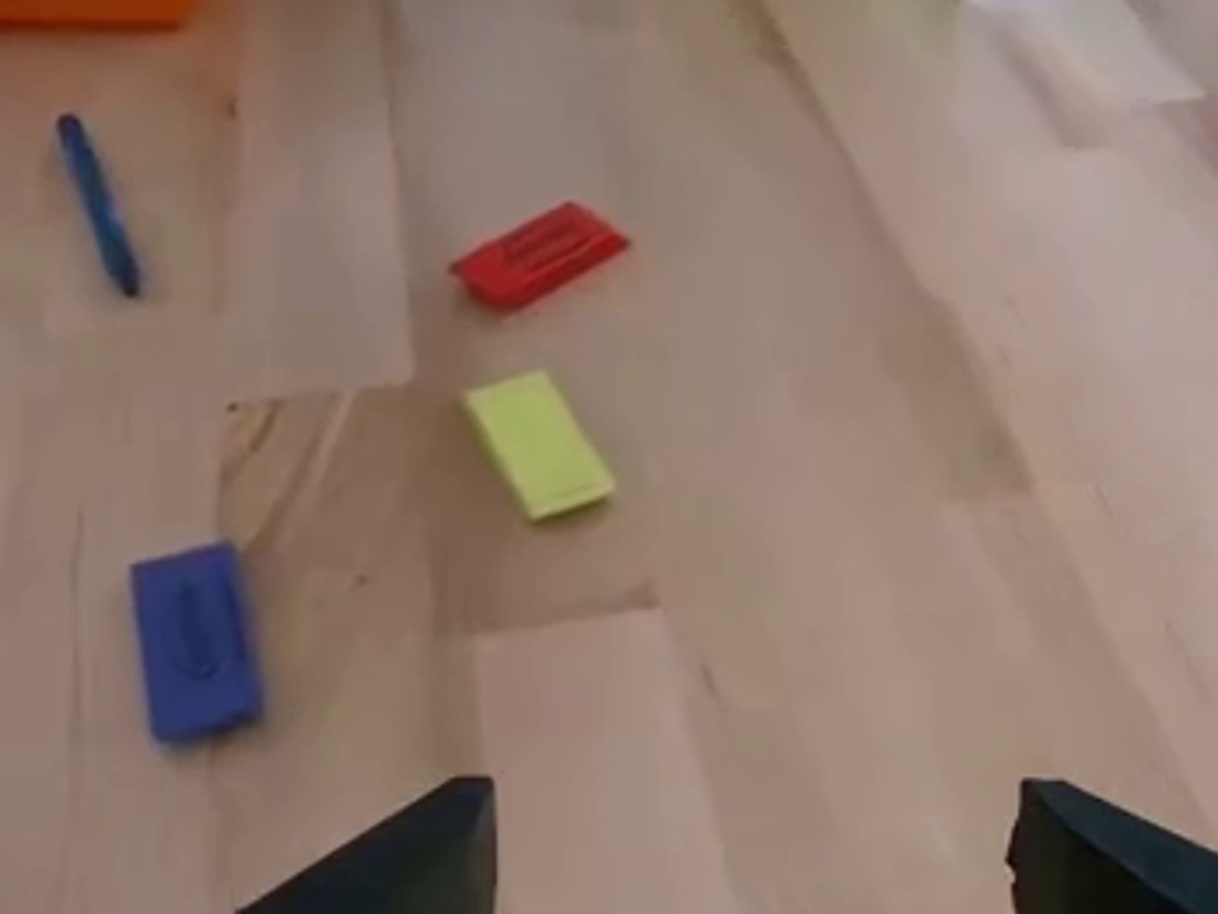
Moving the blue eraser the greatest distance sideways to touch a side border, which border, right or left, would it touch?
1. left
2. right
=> 2
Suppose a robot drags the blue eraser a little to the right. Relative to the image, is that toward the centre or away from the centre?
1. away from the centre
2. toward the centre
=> 2
